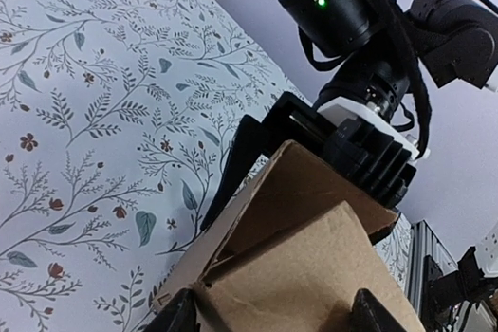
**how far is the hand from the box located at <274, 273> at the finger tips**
About 1.3 cm.

